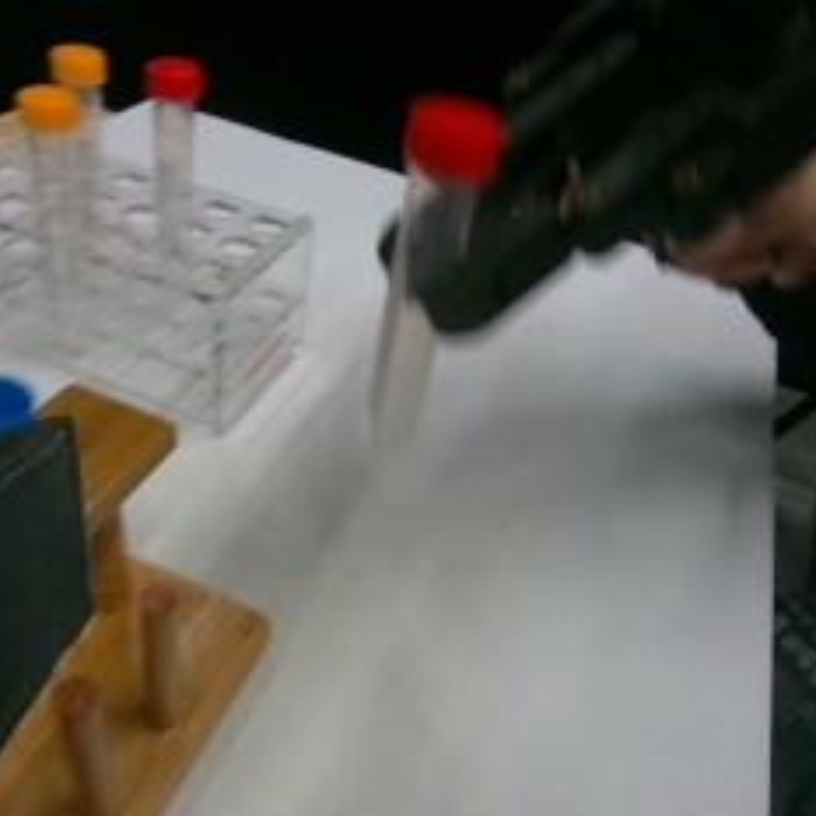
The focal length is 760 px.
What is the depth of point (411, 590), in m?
0.283
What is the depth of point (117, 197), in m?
0.339
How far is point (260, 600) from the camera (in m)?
0.271
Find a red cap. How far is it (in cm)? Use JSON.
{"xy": [453, 127], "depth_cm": 16.6}
